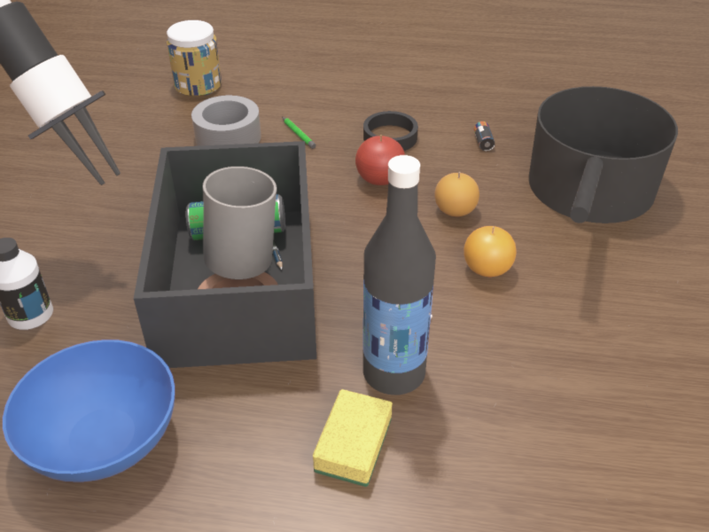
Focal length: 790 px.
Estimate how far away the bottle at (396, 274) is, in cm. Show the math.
Actual size ≈ 7.3 cm
Edge pixels: (363, 274), (433, 275)
Apparent size = √((433 - 363)² + (275 - 274)²) = 70 px
Distance from the camera = focal length · actual size / apparent size = 790 · 7.3 / 70 = 82.4 cm
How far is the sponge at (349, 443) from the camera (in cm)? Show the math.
Actual size ≈ 9.8 cm
Edge pixels: (337, 478), (366, 395)
Apparent size = √((366 - 337)² + (478 - 395)²) = 88 px
Distance from the camera = focal length · actual size / apparent size = 790 · 9.8 / 88 = 88.0 cm
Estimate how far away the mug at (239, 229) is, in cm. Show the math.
Actual size ≈ 14.2 cm
Edge pixels: (239, 167), (239, 278)
Apparent size = 278 - 167 = 111 px
Distance from the camera = focal length · actual size / apparent size = 790 · 14.2 / 111 = 101.1 cm
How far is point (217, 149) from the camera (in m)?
1.099
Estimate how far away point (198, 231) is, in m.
1.098
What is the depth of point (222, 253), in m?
0.987
